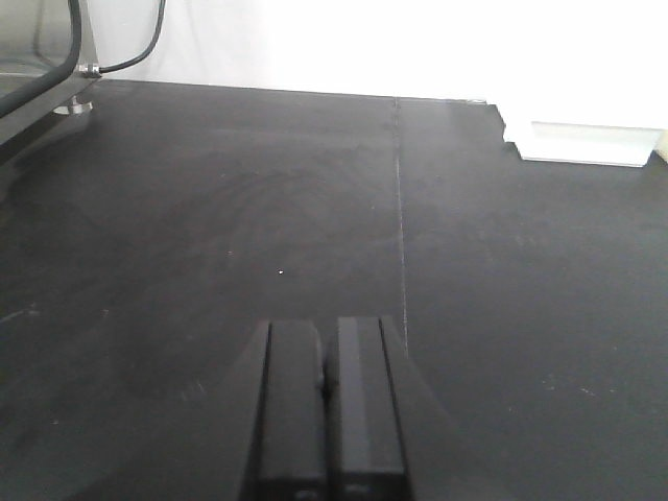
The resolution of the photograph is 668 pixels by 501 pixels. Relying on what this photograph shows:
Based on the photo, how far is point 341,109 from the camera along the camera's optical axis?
0.706m

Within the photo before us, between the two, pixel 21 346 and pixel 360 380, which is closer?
pixel 360 380

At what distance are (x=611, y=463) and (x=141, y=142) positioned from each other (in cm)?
53.7

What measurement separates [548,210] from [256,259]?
0.279 metres

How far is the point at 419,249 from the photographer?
0.423 metres

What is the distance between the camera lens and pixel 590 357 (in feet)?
1.074

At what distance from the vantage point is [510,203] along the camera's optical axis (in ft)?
1.622

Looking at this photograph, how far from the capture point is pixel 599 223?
0.466 m

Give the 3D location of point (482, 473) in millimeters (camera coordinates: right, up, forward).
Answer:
(21, -31, 66)

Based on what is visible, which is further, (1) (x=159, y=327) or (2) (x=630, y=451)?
(1) (x=159, y=327)

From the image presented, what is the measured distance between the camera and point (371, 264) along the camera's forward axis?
405 millimetres

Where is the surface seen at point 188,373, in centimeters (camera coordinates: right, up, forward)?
(-8.0, -8.6, 30.7)

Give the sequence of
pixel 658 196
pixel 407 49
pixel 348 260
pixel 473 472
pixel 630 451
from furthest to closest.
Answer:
pixel 407 49, pixel 658 196, pixel 348 260, pixel 630 451, pixel 473 472

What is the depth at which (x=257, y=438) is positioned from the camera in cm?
7.6

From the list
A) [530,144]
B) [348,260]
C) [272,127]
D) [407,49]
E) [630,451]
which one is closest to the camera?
[630,451]

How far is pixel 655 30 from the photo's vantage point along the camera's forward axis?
67.9 cm

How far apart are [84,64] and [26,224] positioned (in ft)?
0.991

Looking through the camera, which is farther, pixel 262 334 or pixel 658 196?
pixel 658 196

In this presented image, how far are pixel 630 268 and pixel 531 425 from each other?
0.646ft

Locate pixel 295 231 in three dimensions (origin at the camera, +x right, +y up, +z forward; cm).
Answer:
(-2.3, -0.2, 44.4)

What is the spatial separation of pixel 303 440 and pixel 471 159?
21.26 inches

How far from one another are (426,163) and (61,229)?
36.8cm

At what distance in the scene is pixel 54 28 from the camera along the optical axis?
67.9 centimetres
